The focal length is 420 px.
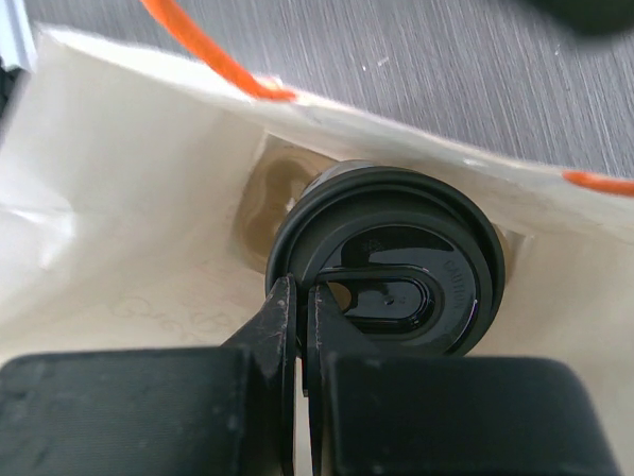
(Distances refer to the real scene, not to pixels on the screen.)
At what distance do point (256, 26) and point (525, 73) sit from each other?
0.804ft

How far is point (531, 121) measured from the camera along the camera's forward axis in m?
0.35

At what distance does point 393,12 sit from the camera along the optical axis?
1.216 feet

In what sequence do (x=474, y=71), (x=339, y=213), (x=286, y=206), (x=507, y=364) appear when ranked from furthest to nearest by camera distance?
(x=474, y=71), (x=286, y=206), (x=339, y=213), (x=507, y=364)

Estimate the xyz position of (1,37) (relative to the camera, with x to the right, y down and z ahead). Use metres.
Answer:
(-0.330, -0.210, 0.430)

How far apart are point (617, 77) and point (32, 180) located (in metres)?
0.42

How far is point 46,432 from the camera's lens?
0.03 m

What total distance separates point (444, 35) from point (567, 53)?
0.10m

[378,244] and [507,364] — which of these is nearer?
[507,364]

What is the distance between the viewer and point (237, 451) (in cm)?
3.5

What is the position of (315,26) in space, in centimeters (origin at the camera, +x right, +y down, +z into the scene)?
(-0.1, -19.5, 38.1)

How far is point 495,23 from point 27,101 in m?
0.36

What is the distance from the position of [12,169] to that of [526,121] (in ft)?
1.19

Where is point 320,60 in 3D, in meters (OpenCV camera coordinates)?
(0.003, -0.163, 0.381)

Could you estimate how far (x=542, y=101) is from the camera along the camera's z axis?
353 mm

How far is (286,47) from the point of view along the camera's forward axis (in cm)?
38.6

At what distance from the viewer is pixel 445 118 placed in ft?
1.20

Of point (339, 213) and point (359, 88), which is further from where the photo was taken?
point (359, 88)

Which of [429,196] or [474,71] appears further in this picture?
[474,71]

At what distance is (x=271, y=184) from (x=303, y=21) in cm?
16.6

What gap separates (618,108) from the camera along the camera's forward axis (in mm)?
344

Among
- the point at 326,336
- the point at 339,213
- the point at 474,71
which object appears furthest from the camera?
the point at 474,71

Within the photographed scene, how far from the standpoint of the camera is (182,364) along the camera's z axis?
34 millimetres
